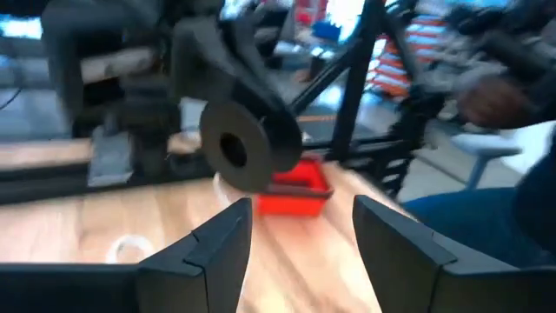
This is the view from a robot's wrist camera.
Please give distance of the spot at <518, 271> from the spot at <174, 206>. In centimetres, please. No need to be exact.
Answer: Roughly 40 centimetres
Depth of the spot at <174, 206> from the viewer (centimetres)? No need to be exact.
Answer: Roughly 40 centimetres
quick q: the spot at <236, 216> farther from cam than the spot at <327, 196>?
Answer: Nope
